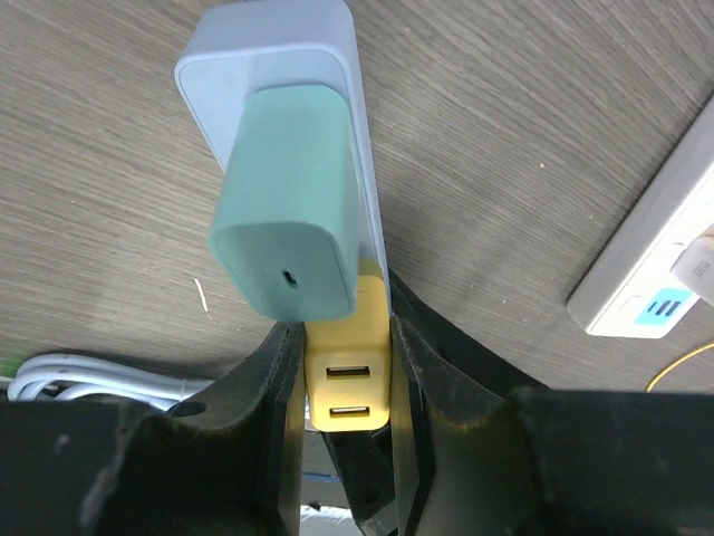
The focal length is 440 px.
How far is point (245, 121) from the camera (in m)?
0.098
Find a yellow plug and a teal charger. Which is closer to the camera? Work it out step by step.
Yellow plug: pixel (348, 352), depth ≈ 12.3 cm
Teal charger: pixel (283, 239), depth ≈ 8.4 cm
Compare the depths: 8.4 < 12.3
Closer: teal charger
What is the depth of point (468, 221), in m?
0.257
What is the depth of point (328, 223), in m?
0.084
